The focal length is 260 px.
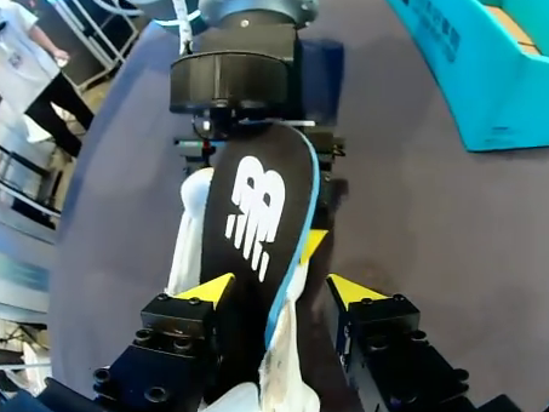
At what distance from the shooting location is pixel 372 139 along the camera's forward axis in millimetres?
247

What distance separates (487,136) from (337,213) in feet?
0.574

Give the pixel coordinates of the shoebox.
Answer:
(508,80)

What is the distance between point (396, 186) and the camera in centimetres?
22.4

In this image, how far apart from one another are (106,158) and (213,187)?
35.4cm

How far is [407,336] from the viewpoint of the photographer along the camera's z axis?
0.233 feet

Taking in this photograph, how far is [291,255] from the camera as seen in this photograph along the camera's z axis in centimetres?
10.2

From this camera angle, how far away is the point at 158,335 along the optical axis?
0.073 meters

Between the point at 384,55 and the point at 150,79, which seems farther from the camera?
the point at 150,79

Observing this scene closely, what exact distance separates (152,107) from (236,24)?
0.996 ft

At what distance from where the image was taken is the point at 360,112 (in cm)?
26.2

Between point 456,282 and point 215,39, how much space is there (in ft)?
0.893

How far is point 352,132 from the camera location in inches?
10.08

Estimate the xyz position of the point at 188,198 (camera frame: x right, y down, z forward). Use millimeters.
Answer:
(-53, -4, 152)

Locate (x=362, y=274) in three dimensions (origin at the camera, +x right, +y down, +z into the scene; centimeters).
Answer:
(7.6, 6.1, 20.8)

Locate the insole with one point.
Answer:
[255, 225]

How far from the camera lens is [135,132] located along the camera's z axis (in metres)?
0.366

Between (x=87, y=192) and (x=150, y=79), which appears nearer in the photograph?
(x=87, y=192)

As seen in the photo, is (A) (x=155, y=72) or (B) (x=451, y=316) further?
(A) (x=155, y=72)
